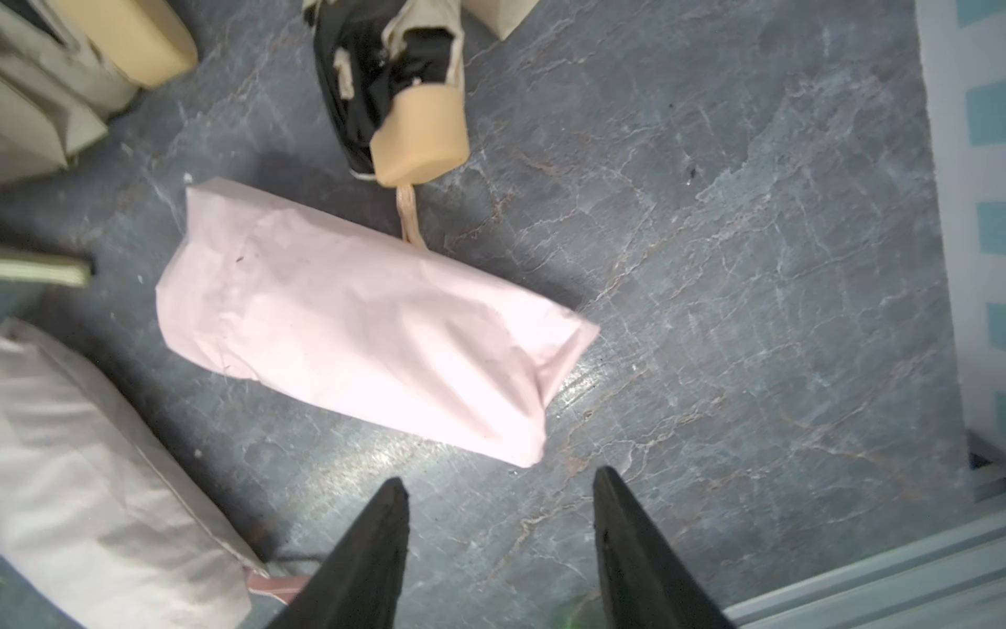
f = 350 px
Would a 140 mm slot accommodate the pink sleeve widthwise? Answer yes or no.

Yes.

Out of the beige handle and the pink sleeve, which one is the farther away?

The pink sleeve.

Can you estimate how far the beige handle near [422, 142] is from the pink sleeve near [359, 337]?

Around 86 mm.

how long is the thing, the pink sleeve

Around 185 mm.

